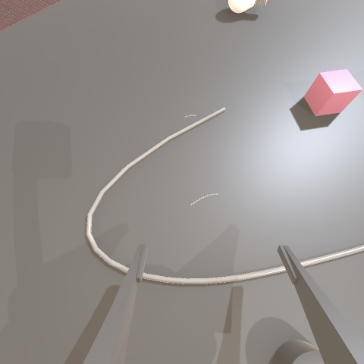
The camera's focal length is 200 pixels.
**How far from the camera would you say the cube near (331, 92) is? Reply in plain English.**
Close to 16.1 centimetres.

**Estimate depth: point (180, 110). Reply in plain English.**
That's 18.7 centimetres.

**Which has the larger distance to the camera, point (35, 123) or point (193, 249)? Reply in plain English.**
Point (35, 123), by depth.

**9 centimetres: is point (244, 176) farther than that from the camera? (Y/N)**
Y

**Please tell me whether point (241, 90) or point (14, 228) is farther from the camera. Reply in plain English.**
Point (241, 90) is farther.

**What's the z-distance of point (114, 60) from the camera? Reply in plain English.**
Depth: 21.9 centimetres.

